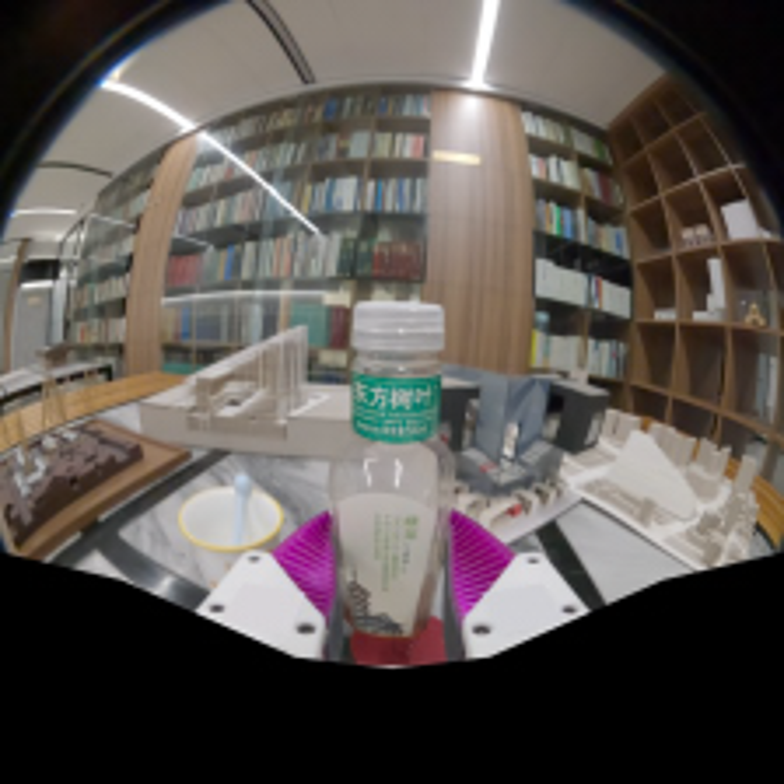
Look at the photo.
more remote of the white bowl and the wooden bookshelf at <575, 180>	the wooden bookshelf
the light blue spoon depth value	26.2 cm
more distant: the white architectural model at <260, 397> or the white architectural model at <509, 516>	the white architectural model at <260, 397>
